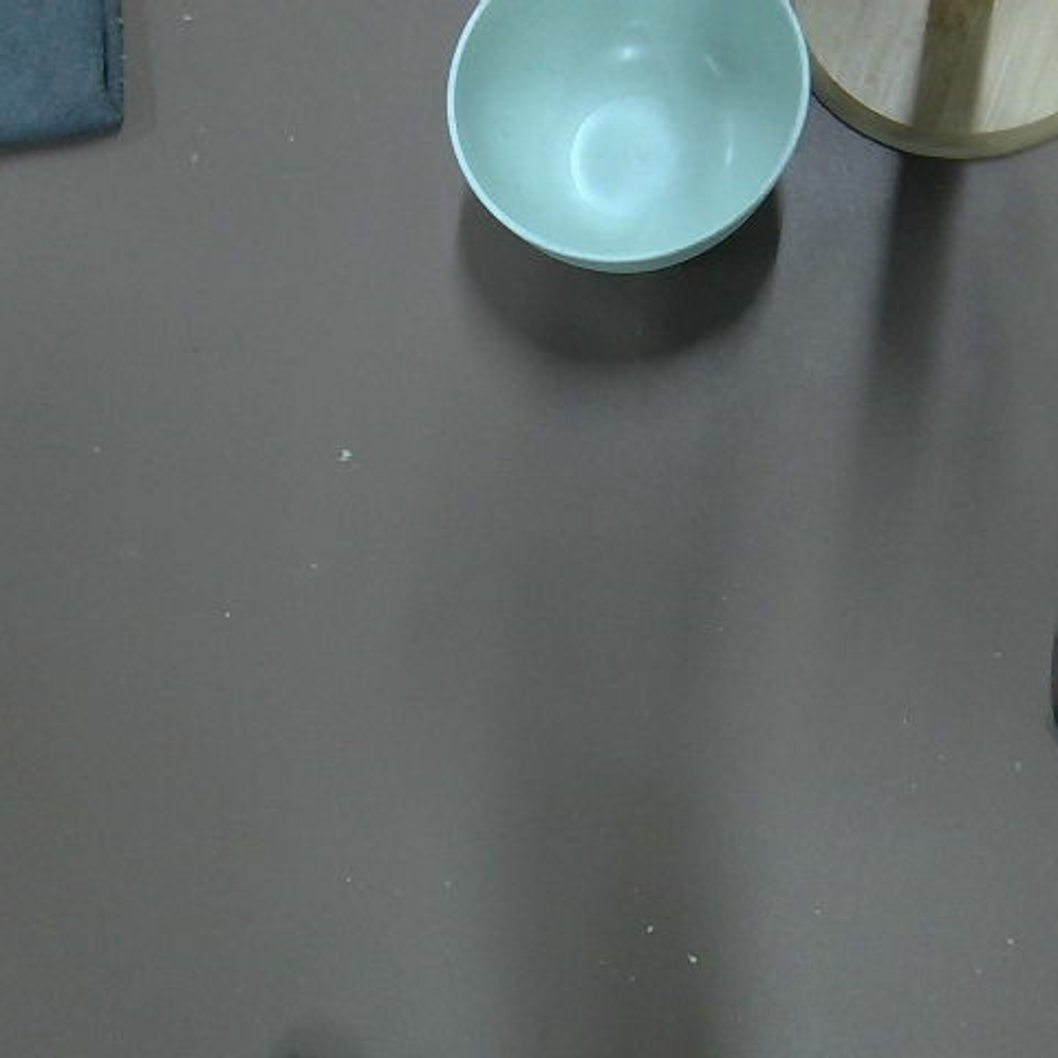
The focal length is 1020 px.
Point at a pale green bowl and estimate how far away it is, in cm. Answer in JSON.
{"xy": [622, 131], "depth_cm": 42.5}
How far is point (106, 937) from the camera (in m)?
0.42
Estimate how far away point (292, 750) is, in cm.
42.3
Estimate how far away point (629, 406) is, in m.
0.42
